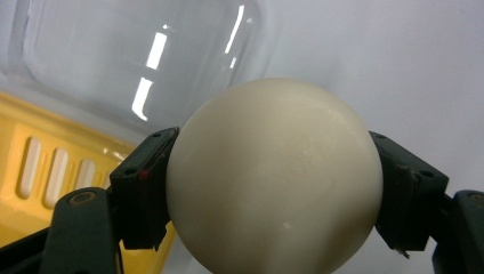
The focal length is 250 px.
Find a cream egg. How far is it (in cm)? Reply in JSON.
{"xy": [274, 179], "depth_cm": 6.9}
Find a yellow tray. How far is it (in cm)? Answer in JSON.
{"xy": [51, 164], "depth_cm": 15.0}
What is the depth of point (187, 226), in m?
0.076
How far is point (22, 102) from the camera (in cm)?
13.8
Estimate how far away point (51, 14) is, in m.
0.144
